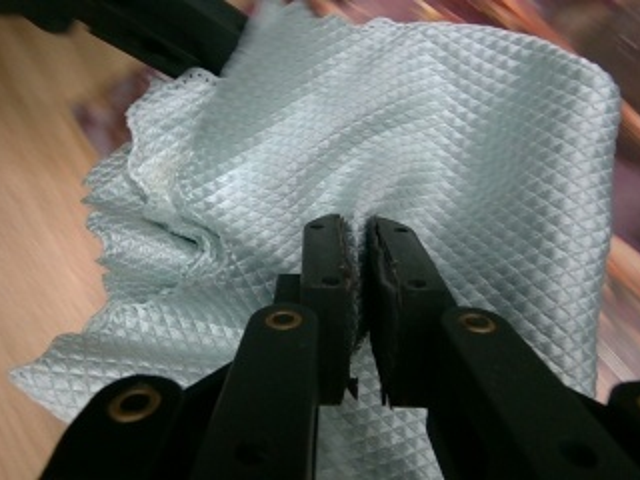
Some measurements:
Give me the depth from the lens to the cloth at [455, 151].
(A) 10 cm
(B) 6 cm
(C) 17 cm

A

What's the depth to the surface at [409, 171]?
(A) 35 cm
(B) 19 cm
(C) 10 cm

C

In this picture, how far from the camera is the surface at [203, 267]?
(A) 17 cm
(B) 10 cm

B

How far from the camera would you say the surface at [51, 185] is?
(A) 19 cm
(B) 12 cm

B

